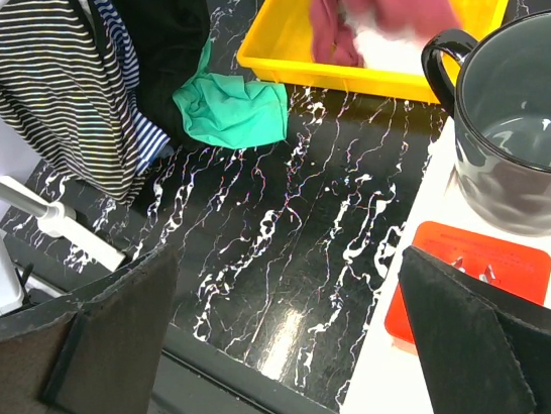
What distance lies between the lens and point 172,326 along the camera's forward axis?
0.556 meters

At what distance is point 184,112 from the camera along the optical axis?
0.623m

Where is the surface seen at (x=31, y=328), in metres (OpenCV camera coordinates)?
(-0.047, 0.023, 0.077)

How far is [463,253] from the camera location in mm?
179

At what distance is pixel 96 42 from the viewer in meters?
0.480

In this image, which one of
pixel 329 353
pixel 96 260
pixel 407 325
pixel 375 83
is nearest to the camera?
pixel 407 325

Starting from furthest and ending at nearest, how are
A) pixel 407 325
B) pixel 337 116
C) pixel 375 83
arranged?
pixel 337 116
pixel 375 83
pixel 407 325

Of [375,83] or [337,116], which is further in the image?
[337,116]

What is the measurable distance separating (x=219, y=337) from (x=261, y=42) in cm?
47.5

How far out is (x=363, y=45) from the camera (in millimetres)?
595

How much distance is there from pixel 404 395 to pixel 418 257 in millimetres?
124

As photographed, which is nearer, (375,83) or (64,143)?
(375,83)

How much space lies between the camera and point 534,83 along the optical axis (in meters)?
0.201

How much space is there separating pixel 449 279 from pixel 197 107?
591mm

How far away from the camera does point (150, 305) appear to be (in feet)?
0.411

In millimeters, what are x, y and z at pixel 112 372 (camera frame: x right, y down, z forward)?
(-40, 41, 99)

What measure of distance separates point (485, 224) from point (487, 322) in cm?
17.5

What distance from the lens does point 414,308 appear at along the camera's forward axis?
12.9cm

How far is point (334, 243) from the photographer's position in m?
0.521

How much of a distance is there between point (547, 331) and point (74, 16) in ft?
1.756

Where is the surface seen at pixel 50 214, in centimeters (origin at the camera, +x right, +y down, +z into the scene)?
(-38.1, 1.3, 68.0)

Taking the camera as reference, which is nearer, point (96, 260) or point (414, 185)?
point (414, 185)

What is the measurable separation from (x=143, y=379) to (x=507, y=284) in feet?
0.488
